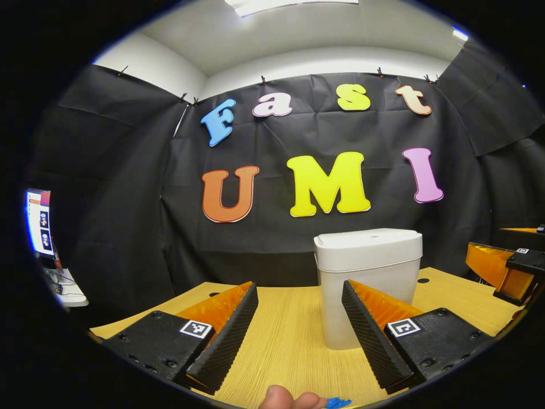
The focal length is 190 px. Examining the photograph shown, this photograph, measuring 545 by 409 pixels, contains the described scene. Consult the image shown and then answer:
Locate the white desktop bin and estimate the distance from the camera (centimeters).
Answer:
(368,272), 22.1 centimeters

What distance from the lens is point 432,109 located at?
0.583 meters

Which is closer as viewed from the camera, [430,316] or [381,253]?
[430,316]

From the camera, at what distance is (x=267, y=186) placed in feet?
2.484

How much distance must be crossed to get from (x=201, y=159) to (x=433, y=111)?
134.3 cm

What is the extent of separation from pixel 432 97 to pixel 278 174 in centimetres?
112.0

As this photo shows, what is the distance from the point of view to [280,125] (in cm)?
80.4

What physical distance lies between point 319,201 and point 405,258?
1.609 ft

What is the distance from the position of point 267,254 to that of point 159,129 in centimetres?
98.5

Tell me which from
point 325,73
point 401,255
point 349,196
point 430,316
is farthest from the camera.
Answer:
point 325,73

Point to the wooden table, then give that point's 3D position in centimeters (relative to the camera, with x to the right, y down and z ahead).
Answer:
(283, 340), at (0.6, 35.9, 31.0)

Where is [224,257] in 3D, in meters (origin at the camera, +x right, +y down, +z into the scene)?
(-0.208, 0.246, 0.718)

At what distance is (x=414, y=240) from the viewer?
0.212 meters

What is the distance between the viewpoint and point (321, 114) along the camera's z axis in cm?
76.8

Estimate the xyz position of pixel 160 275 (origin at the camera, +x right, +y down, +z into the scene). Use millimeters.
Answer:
(-578, 387, 714)

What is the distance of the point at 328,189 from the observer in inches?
27.20

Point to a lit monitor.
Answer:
(38,221)

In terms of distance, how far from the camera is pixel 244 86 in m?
0.964

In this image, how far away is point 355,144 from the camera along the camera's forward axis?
2.299 ft

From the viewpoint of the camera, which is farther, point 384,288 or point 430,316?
point 384,288
